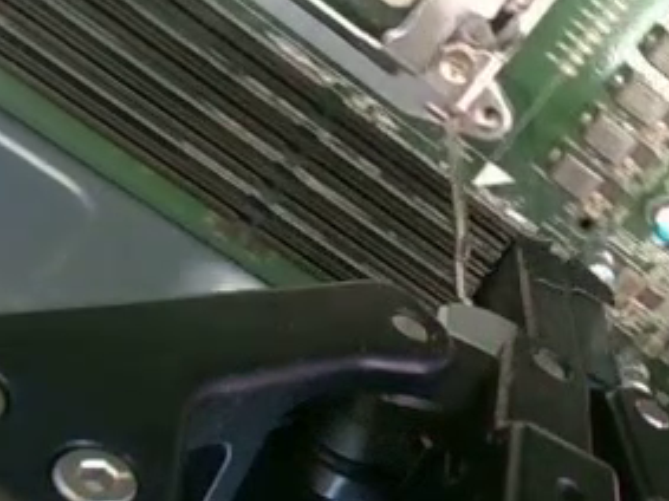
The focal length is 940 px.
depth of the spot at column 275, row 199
0.215 m.
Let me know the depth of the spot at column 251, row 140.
0.211 m.
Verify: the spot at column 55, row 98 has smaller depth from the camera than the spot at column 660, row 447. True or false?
False.
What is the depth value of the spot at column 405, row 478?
0.110 m.
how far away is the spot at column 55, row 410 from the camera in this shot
0.077 m.
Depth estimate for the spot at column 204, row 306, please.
0.099 m.
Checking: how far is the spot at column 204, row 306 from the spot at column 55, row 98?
0.129 m.
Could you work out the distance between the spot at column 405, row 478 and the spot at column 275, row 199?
0.113 m.
